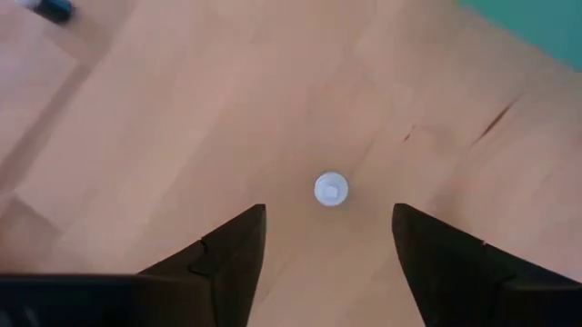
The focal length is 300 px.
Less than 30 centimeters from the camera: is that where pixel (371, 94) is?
Yep
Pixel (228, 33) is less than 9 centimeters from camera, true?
Nope
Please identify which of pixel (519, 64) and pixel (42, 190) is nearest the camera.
Pixel (519, 64)
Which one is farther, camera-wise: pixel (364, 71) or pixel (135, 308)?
Pixel (364, 71)
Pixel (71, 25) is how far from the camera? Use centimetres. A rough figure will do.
20 centimeters
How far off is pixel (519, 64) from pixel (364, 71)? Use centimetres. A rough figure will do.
9 centimeters
